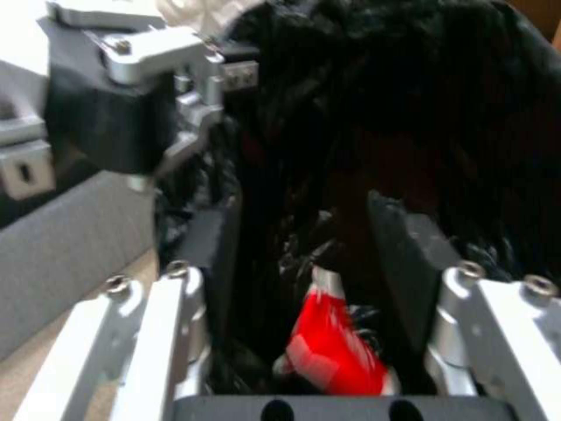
The camera sees pixel (103, 237) at a depth of 23.4 in.
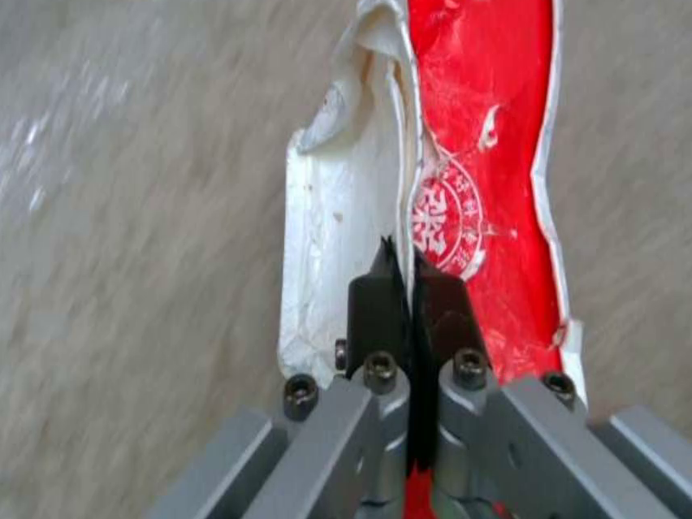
The camera sees pixel (274, 319) at a depth of 6.4 in.
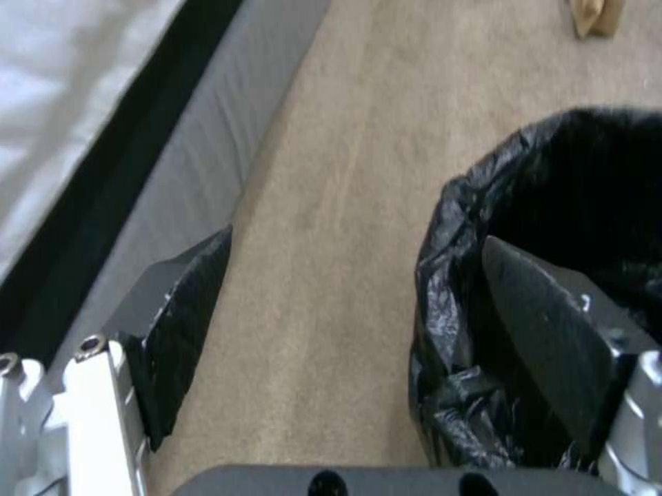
The camera sees pixel (17, 91) at a depth of 8.4 in.
